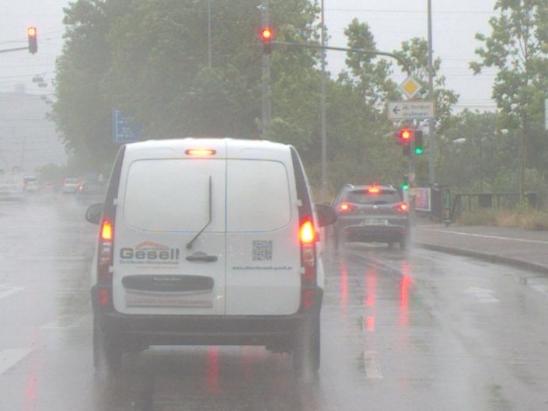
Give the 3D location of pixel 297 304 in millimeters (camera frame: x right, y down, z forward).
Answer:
(167, 712, 19332)

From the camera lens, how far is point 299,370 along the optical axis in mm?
19473

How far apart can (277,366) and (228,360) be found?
0.37 meters

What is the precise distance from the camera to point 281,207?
19361 millimetres

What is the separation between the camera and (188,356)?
759 inches

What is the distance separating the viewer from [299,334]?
19280 mm

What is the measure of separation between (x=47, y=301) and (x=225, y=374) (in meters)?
1.38

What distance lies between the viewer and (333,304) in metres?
19.4

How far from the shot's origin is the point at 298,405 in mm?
19423

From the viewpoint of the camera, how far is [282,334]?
1929 cm

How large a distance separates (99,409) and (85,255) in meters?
1.12

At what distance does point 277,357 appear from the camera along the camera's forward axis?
63.5 feet

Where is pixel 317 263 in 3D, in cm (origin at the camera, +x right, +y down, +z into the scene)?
(31, 42, 1935)

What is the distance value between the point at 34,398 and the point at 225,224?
2.20m

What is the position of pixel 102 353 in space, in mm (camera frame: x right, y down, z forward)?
(-1279, 1100, 19860)

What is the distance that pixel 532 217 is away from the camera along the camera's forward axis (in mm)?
75734
